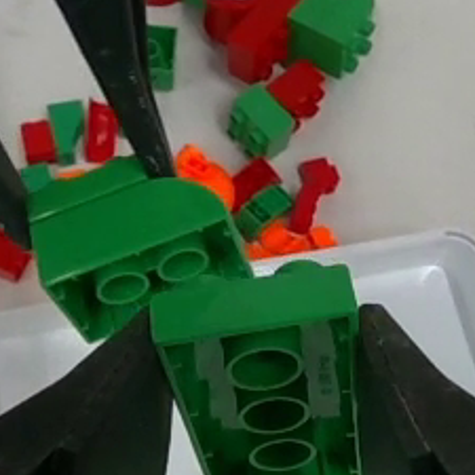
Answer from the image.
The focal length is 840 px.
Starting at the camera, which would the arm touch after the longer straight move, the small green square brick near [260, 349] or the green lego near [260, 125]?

the green lego

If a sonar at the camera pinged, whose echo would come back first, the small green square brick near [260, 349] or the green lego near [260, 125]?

the small green square brick

